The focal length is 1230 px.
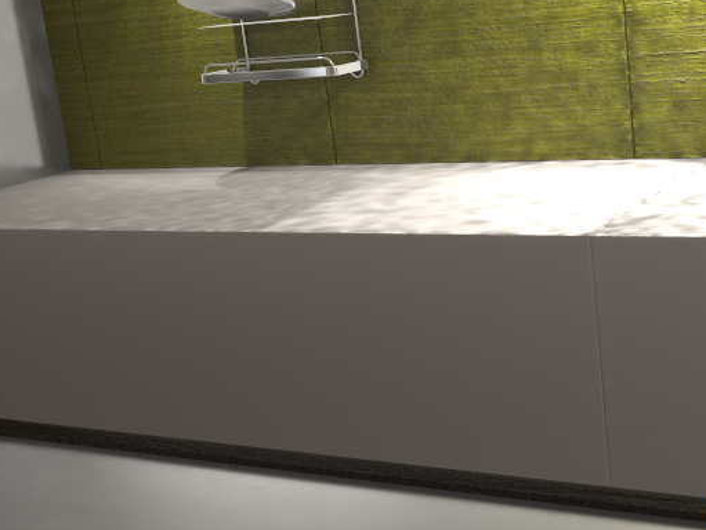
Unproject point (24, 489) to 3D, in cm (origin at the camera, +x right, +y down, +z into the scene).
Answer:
(-18, 12, 70)

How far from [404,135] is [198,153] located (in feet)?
1.39

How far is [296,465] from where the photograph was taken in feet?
2.18

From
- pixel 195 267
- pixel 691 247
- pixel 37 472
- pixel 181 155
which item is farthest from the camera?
pixel 181 155

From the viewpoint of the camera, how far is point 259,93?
2.08 metres

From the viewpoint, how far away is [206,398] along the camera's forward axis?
169cm

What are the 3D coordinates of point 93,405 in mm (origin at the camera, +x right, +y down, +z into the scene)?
(-370, 201, 1808)

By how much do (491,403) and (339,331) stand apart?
0.22 metres

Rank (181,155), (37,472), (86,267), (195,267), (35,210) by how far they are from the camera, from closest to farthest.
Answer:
1. (37,472)
2. (195,267)
3. (86,267)
4. (35,210)
5. (181,155)

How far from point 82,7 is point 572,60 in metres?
0.95

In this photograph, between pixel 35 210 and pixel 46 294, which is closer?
pixel 46 294

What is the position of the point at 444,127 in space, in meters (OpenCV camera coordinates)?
(0.14, -0.21, 1.91)

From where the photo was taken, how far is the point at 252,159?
2.13 meters

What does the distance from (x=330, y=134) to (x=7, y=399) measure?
0.65 meters

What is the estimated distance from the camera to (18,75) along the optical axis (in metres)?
2.26

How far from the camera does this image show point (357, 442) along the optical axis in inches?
61.6

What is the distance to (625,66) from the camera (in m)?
1.72

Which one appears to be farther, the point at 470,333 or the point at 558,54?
the point at 558,54

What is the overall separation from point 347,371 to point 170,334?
28 centimetres

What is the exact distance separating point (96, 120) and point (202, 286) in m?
0.77

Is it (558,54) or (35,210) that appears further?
(35,210)

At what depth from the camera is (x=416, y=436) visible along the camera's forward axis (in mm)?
1511

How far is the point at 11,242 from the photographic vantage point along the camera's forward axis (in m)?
1.81
